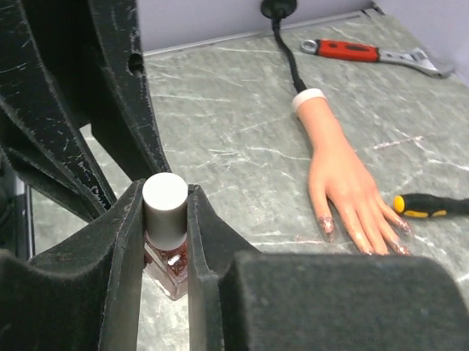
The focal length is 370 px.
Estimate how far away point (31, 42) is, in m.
0.118
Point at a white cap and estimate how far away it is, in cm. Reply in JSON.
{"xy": [165, 187], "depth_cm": 12.9}
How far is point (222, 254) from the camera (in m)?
0.078
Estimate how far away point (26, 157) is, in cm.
15.8
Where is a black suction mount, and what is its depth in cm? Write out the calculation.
Pixel: (279, 5)
Endpoints: (261, 5), (297, 5)
Apparent span = 297 − 261 = 36 px
Real span ≈ 6.4 cm
Depth = focal length × real span ÷ apparent span = 370 × 6.4 ÷ 36 = 65.8 cm
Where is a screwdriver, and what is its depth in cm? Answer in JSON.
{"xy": [414, 205], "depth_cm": 45.0}
